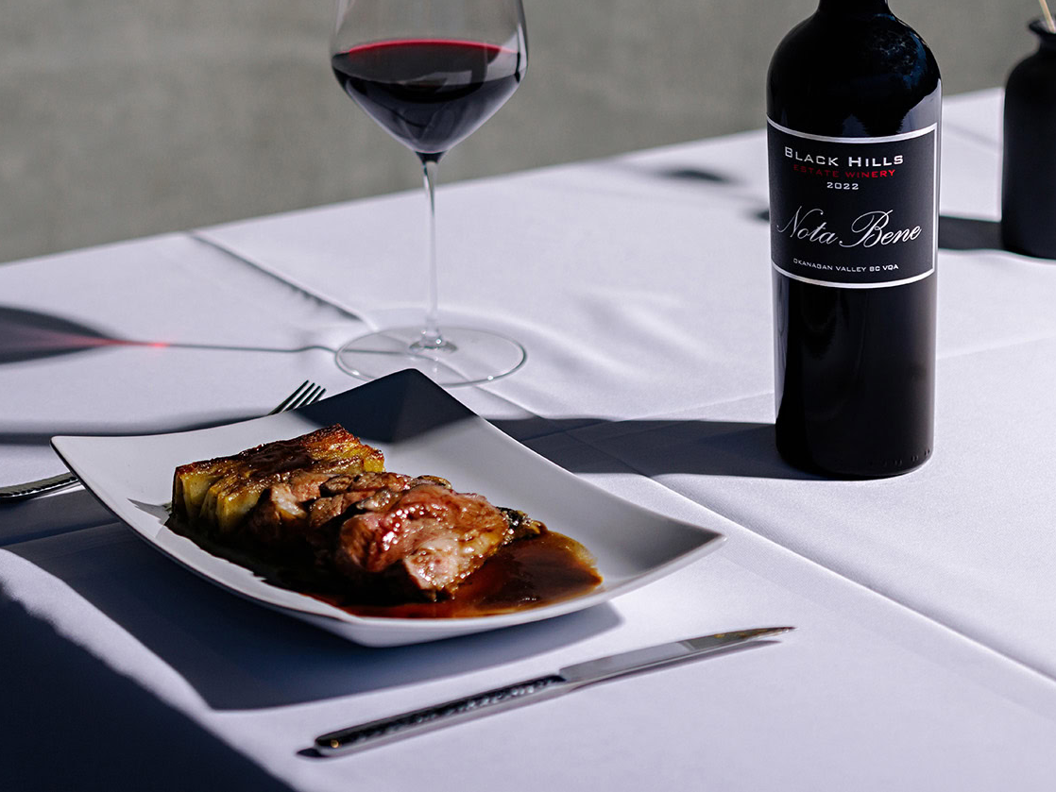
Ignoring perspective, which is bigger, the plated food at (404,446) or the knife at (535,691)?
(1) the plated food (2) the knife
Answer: (1)
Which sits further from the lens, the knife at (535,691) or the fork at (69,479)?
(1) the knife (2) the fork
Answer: (2)
